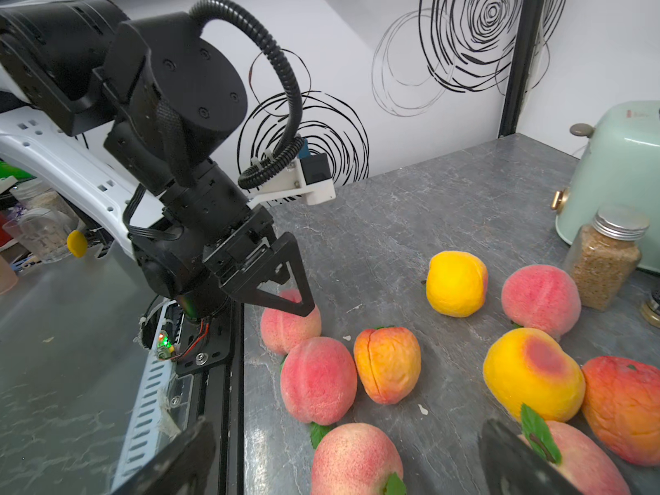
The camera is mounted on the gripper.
Turning the photo upside down by flipping it top to bottom, on which side would the toaster appear, left or right?

right

Mirror the photo across its vertical centre line. From the pink peach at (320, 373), which way is the toaster now, right or left?

left

In a left-to-right scan of the image, is the jar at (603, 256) met before or after the midpoint?

after

Suppose the jar stays put and the pink peach is blown toward it. Would the pink peach drift to the right in the photo?

yes

If you cropped rows off the top of the photo one at a time, which of the jar or the toaster would disappear first?

the toaster

Would the toaster have a smaller row number than the jar in an image array where row 0 is the top?

yes

